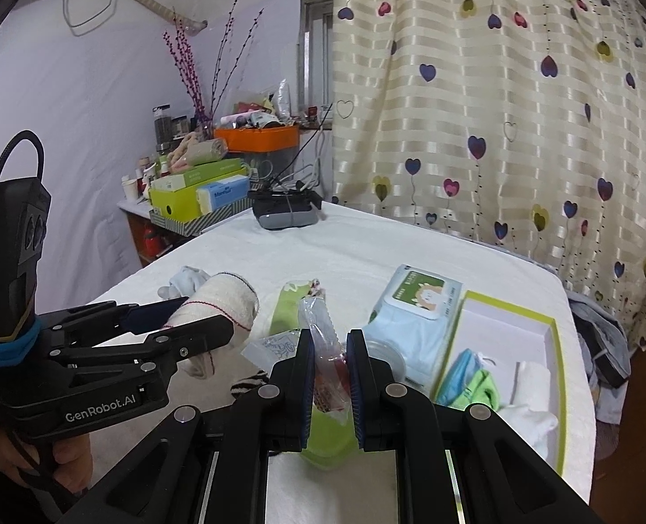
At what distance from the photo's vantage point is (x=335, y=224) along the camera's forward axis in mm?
606

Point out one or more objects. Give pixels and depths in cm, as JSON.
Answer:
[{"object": "black headset", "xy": [284, 211], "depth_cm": 57.3}, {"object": "green-rimmed white box", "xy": [508, 340], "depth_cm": 29.8}, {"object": "green round lid", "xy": [325, 438], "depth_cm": 16.5}]

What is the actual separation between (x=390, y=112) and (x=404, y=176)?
0.184 metres

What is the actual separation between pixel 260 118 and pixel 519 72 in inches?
30.87

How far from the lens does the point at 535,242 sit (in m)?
0.611

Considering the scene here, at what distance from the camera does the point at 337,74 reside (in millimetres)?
601

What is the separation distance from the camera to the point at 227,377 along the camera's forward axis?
27.1 centimetres

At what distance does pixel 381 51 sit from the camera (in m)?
0.550

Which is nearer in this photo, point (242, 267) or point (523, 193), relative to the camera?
point (242, 267)

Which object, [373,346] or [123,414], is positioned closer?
[123,414]

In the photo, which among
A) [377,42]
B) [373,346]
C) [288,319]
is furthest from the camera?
[377,42]

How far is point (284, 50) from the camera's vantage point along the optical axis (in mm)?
778

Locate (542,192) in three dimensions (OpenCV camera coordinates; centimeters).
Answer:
(58.7, -19.2, 54.3)

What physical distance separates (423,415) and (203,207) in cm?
70.6

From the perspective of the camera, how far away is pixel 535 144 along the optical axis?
0.497m

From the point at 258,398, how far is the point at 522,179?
2.512 feet

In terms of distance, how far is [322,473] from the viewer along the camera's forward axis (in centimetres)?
18.3

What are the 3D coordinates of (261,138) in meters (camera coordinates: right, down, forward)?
(-0.196, -0.391, 0.793)
